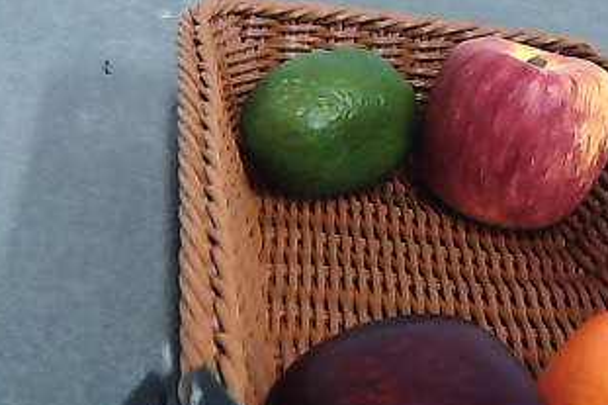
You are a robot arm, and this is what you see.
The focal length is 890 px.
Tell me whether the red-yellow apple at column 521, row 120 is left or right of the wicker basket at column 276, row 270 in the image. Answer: right
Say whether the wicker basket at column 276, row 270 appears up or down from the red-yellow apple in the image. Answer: down
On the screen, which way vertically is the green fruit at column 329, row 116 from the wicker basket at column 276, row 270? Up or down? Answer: up
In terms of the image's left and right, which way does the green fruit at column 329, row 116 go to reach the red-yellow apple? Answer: right
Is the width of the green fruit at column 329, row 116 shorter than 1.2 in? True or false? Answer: False
